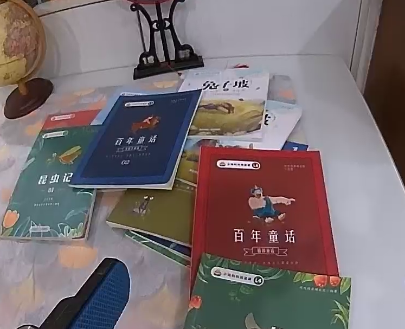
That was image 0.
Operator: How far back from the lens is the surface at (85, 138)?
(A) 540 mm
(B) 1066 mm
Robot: (A) 540 mm
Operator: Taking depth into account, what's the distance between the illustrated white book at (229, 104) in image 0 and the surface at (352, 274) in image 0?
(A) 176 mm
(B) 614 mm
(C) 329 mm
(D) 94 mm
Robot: (C) 329 mm
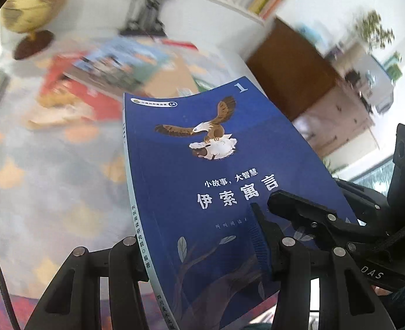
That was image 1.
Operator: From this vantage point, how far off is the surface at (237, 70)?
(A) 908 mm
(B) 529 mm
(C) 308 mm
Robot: (B) 529 mm
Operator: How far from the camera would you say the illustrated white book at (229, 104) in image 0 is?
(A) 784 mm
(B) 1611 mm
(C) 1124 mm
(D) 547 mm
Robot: (D) 547 mm
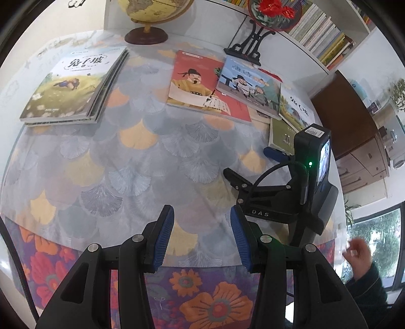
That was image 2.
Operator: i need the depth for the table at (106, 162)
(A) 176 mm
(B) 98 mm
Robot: (A) 176 mm
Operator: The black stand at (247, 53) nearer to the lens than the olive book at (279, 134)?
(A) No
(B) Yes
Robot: (A) No
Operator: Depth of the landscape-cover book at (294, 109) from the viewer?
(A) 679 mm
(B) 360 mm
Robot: (B) 360 mm
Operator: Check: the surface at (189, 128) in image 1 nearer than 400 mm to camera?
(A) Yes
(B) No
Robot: (A) Yes
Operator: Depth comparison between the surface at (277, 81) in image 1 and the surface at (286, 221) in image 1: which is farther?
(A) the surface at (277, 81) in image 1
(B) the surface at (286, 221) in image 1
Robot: (A) the surface at (277, 81) in image 1
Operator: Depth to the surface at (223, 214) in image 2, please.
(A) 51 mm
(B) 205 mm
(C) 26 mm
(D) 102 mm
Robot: (B) 205 mm
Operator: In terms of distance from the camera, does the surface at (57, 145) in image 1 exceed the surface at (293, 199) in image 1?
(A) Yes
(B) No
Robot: (A) Yes
